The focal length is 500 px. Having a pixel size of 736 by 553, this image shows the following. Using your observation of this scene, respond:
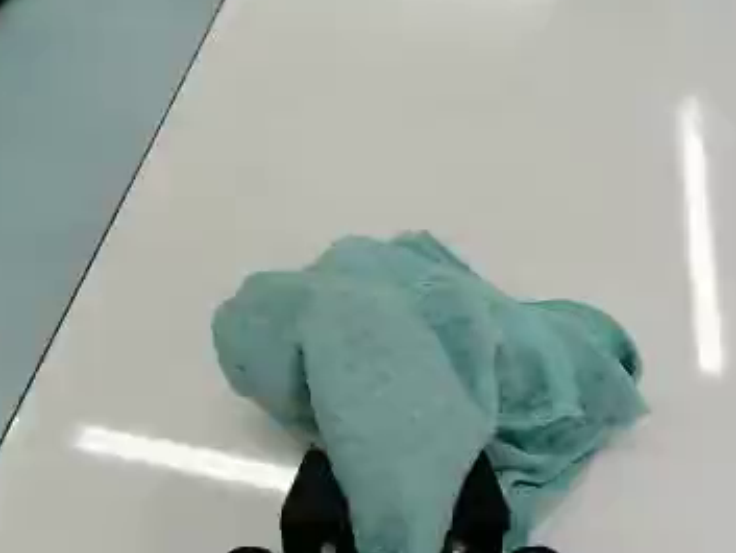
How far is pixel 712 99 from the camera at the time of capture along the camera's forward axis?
0.338m

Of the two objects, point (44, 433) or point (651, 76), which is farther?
point (651, 76)

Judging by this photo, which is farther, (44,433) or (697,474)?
(44,433)

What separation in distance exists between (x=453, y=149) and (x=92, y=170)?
4.567ft

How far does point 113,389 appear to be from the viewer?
0.236 metres

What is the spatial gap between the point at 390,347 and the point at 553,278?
145 millimetres

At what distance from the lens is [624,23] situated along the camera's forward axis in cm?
38.7

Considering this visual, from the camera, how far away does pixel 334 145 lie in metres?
0.325

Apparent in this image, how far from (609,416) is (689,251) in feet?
0.405

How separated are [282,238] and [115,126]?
1.479 m

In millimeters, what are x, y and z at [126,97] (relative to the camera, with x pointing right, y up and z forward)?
(-720, 526, 1608)

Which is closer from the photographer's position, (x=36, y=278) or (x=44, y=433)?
(x=44, y=433)

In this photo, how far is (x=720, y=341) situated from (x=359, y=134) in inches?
9.24

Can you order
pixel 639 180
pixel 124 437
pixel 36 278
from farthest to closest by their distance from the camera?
pixel 36 278, pixel 639 180, pixel 124 437

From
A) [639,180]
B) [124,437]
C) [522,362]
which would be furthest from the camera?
[639,180]

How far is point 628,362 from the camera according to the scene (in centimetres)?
21.6

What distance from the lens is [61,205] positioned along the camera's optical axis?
4.498 feet

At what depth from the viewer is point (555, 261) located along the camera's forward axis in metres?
0.269

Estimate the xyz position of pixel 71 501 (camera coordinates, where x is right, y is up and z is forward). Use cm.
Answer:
(-12.7, -9.6, 20.6)

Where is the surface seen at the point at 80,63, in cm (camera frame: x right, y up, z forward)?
(-90.4, 65.8, 171.1)

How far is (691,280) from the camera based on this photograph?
0.259 m

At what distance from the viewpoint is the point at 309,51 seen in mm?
380

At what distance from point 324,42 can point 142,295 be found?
22.9 centimetres
